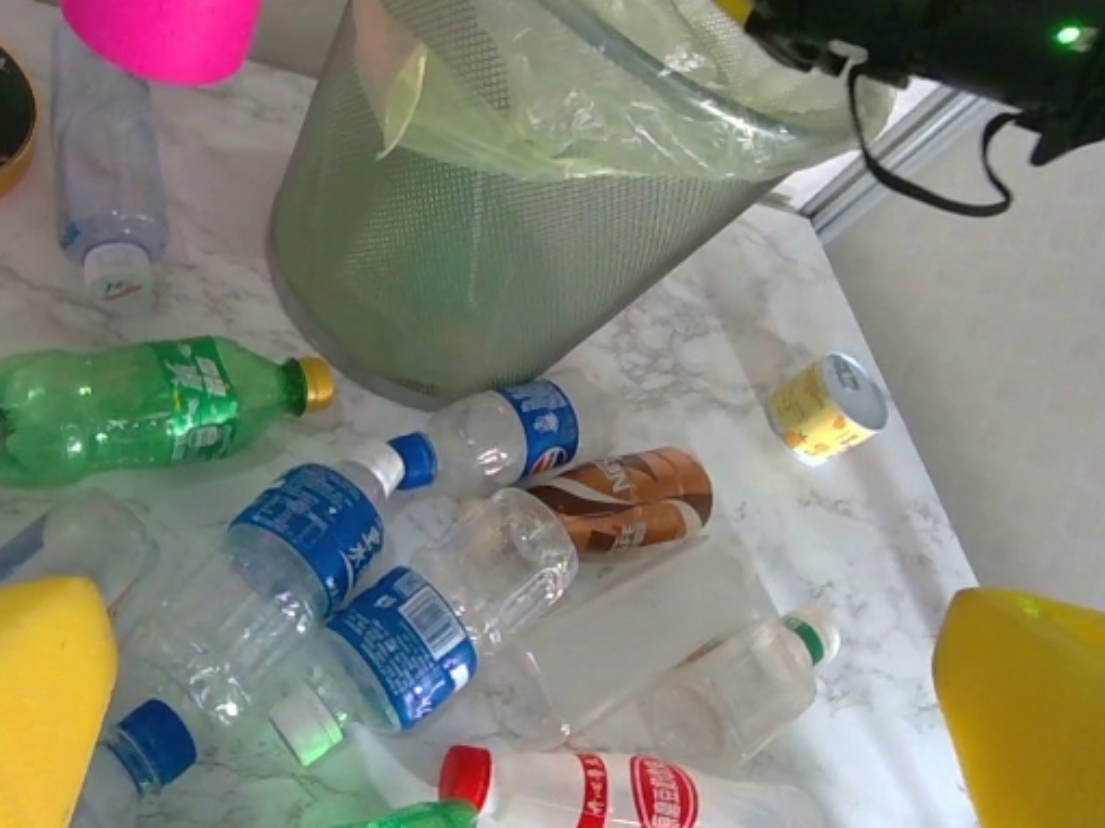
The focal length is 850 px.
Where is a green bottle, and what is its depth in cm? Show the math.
Location: (154, 404)
Edge pixels: (153, 343), (164, 464)
Size in pixels = sqrt((164 - 153)^2 + (464 - 343)^2) = 121 px
Physical size ≈ 5.7 cm
Distance from the camera = focal length * physical size / size in pixels = 850 * 5.7 / 121 = 40.0 cm
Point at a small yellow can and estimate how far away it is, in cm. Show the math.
Location: (833, 408)
Edge pixels: (783, 440), (872, 379)
Size in pixels = sqrt((872 - 783)^2 + (440 - 379)^2) = 108 px
Physical size ≈ 9.2 cm
Distance from the camera = focal length * physical size / size in pixels = 850 * 9.2 / 108 = 72.4 cm
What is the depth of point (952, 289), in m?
0.86
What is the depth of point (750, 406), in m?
0.71
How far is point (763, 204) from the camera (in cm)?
95.1
